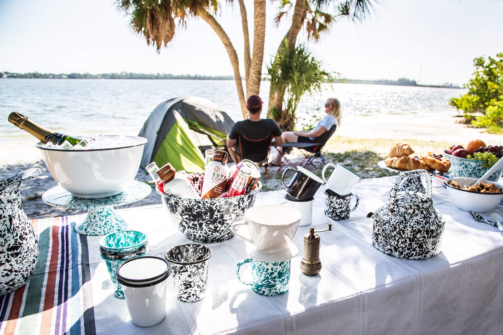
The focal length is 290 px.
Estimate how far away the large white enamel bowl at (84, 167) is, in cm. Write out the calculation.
Edges: (36, 147), (146, 140)
Actual size ≈ 37.2 cm
Size in the image = sqrt((146 - 36)^2 + (147 - 140)^2) = 110 px
Depth = focal length * actual size / size in the image = 290 * 37.2 / 110 = 98.1 cm
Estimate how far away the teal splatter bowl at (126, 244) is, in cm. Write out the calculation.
Edges: (99, 242), (147, 242)
Actual size ≈ 13.4 cm
Size in the image = 147 - 99 = 48 px
Depth = focal length * actual size / size in the image = 290 * 13.4 / 48 = 81.0 cm
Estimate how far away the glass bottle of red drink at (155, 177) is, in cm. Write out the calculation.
Edges: (147, 165), (164, 193)
Actual size ≈ 10.4 cm
Size in the image = sqrt((164 - 147)^2 + (193 - 165)^2) = 33 px
Depth = focal length * actual size / size in the image = 290 * 10.4 / 33 = 91.4 cm
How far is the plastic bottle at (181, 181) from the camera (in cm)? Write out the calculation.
Edges: (168, 163), (189, 198)
Actual size ≈ 13.1 cm
Size in the image = sqrt((189 - 168)^2 + (198 - 163)^2) = 41 px
Depth = focal length * actual size / size in the image = 290 * 13.1 / 41 = 92.7 cm
